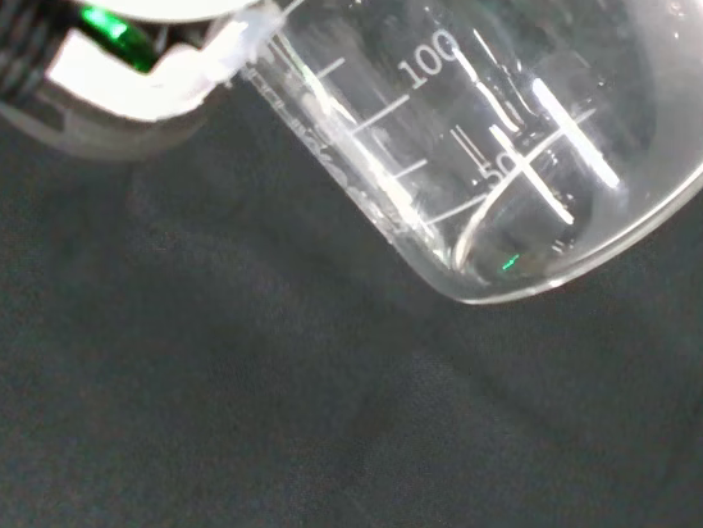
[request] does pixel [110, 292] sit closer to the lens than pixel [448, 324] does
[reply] Yep
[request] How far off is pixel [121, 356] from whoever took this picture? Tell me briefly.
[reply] From the lens, pixel [121, 356] is about 24.2 cm away.
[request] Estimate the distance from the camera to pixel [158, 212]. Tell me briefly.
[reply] Pixel [158, 212] is at a depth of 24.8 cm.
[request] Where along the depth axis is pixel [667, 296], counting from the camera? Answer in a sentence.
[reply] As far as I can tell, pixel [667, 296] is 31.3 cm from the camera.
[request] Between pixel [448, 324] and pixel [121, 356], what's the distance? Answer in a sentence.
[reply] In the real scene, pixel [448, 324] and pixel [121, 356] are separated by 11.2 cm, point to point.
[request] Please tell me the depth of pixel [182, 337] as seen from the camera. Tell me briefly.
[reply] The camera depth at pixel [182, 337] is 24.8 cm.
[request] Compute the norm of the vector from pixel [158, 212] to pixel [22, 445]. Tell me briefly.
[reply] Going straight from pixel [158, 212] to pixel [22, 445] covers 7.8 cm.
